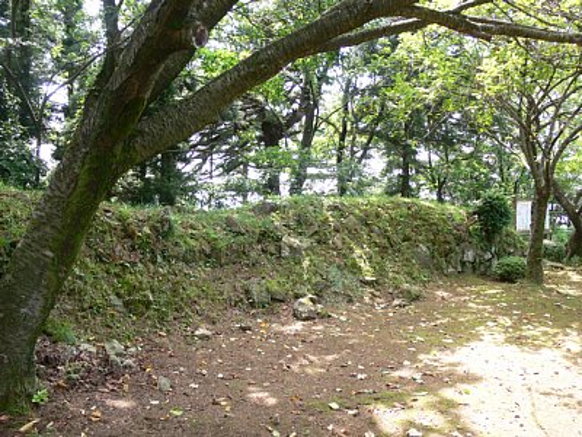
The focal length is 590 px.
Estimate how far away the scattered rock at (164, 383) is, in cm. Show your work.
Endpoints: (163, 376), (164, 391)
Physical span ~ 12.6 cm
Span in the image = sqrt((164 - 163)**2 + (391 - 376)**2) = 15 px
Depth = focal length * physical span / span in the image = 590 * 12.6 / 15 = 495.6 cm
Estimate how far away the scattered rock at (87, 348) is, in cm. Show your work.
Endpoints: (79, 346), (96, 349)
Physical span ~ 17.6 cm
Span in the image = sqrt((96 - 79)**2 + (349 - 346)**2) = 17 px
Depth = focal length * physical span / span in the image = 590 * 17.6 / 17 = 610.8 cm
